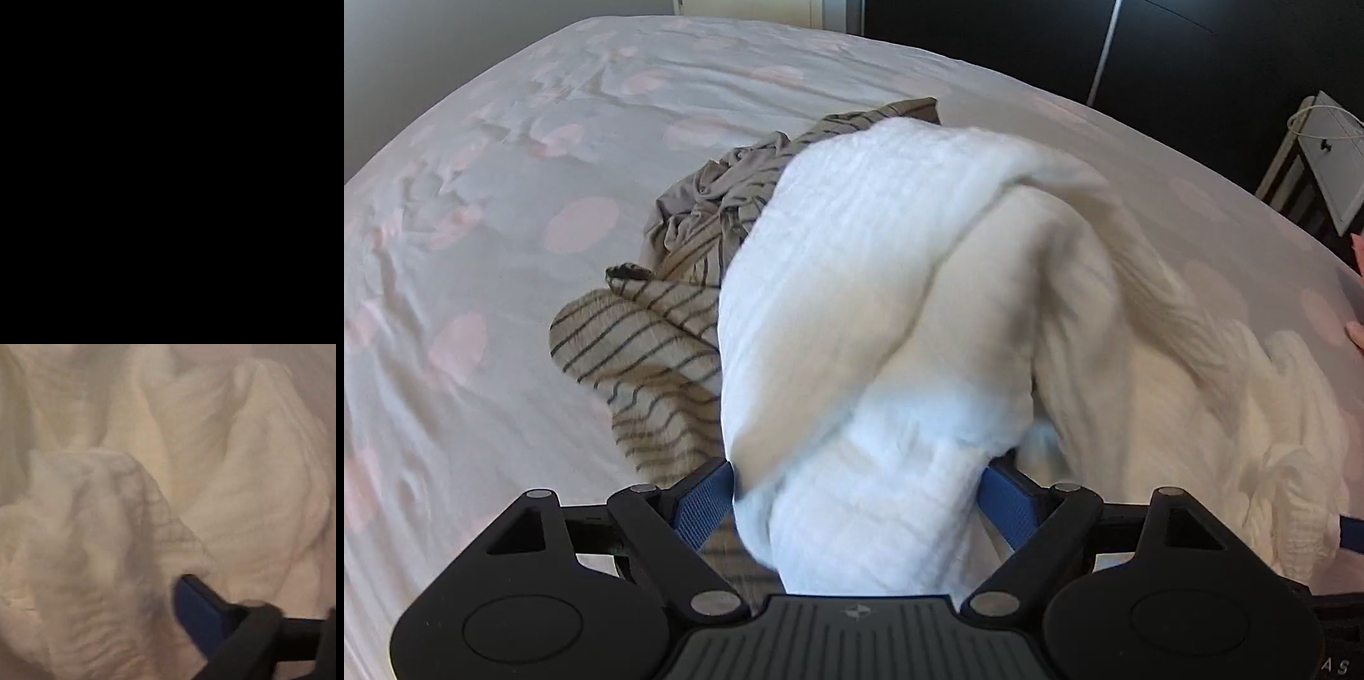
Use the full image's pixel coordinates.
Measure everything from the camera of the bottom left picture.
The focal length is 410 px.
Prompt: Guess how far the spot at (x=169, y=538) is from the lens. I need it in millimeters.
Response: 138 mm.

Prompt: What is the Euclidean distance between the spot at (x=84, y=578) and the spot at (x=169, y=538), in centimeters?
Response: 3.2 cm.

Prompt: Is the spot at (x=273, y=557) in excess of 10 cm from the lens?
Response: Yes.

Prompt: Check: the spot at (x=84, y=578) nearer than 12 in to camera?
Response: Yes.

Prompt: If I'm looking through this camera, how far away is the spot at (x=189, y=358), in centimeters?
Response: 28.4 cm.

